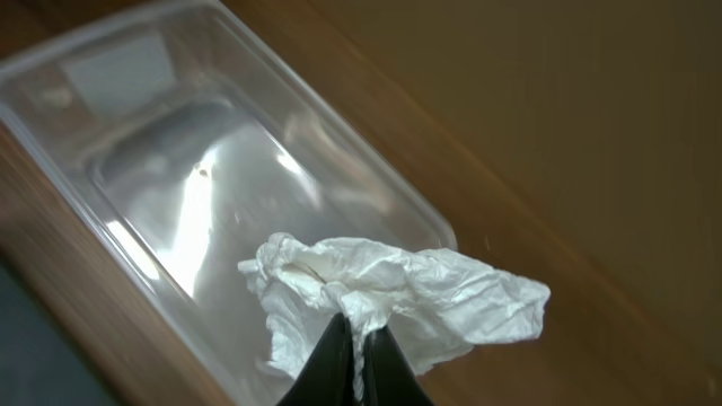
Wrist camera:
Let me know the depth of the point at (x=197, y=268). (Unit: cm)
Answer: 32.5 centimeters
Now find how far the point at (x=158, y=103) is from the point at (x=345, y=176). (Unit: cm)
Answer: 20.4 centimeters
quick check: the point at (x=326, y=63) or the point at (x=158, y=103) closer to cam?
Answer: The point at (x=158, y=103)
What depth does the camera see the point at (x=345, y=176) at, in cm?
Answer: 39.9 centimeters
